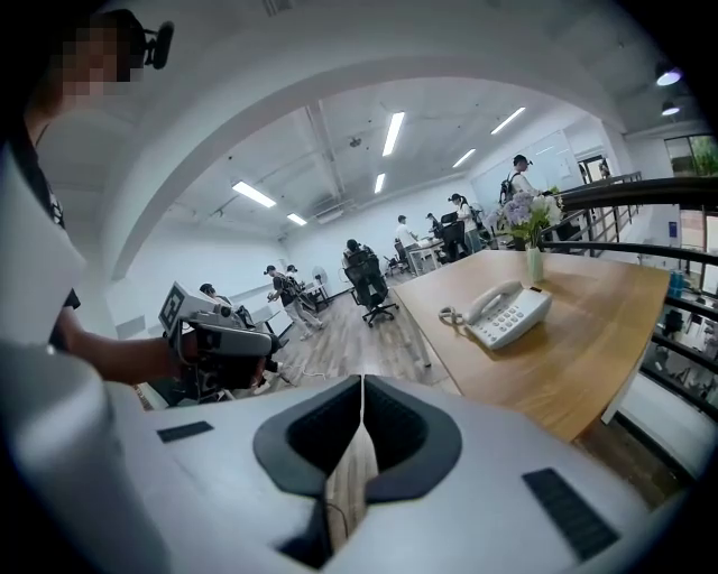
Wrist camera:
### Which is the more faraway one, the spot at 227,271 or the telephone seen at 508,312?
The spot at 227,271

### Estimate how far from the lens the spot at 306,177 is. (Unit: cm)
Approx. 347 cm

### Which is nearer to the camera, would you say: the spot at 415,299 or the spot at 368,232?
The spot at 415,299

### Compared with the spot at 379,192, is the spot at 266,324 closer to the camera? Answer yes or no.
Yes

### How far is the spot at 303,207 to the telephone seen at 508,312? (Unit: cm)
Approx. 563 cm

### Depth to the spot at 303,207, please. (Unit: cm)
Approx. 481 cm

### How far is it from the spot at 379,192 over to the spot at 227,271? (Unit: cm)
Approx. 494 cm

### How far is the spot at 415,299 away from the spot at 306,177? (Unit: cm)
Approx. 410 cm

